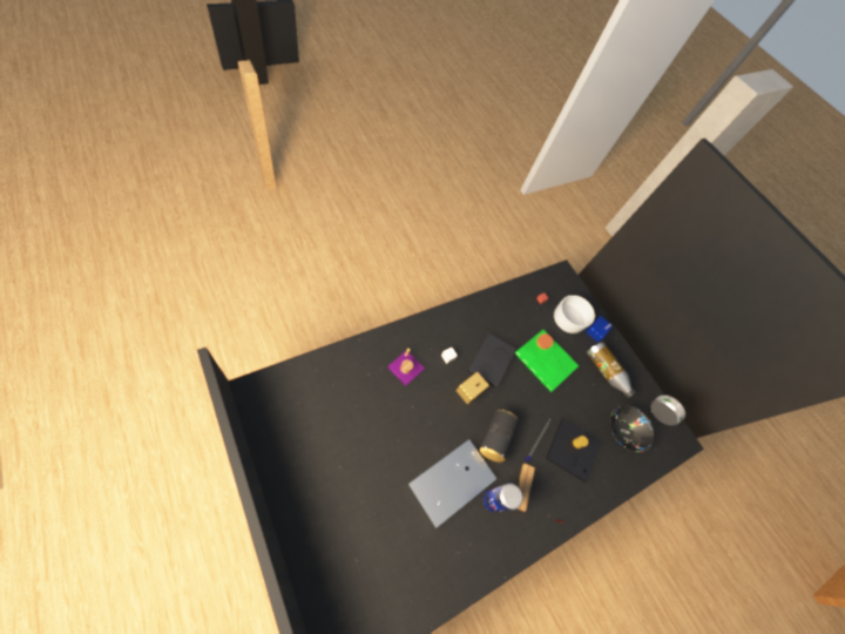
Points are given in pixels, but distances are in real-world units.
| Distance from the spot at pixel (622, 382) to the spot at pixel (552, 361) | 20.9cm |
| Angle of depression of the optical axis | 60° |
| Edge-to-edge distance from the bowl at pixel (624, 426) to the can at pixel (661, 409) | 6.0cm |
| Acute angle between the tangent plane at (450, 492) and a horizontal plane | 0° |
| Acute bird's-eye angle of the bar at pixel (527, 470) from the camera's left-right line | 70° |
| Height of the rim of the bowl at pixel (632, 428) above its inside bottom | 4.3cm |
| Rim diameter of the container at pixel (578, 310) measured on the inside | 10.8cm |
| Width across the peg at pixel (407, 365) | 3.1cm |
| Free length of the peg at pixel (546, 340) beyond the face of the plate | 1.6cm |
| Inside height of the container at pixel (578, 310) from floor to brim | 5.0cm |
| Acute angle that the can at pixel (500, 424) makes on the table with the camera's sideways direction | 64° |
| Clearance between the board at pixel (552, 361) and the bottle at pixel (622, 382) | 4.9cm |
